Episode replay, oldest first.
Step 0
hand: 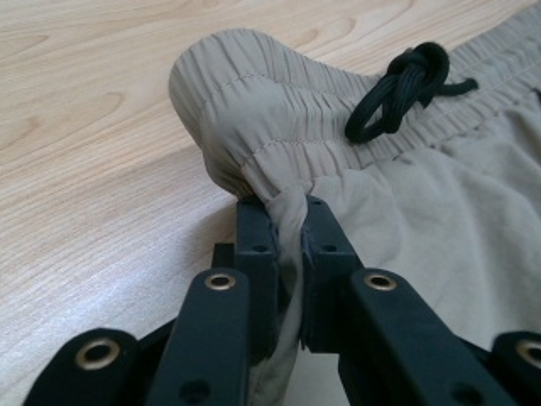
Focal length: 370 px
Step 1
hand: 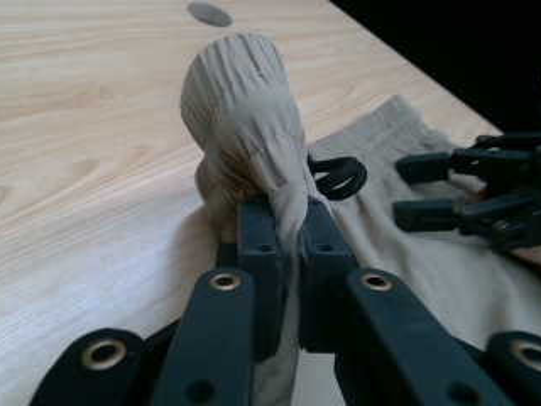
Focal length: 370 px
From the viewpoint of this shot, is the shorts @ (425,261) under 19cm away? no
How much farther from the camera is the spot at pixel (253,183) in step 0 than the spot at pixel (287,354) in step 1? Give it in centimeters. 3.0
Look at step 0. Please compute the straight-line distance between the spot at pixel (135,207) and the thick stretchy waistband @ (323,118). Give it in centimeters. 9.6
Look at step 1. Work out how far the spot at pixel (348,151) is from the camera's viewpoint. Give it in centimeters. 32.1
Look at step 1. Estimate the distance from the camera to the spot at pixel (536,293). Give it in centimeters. 27.5
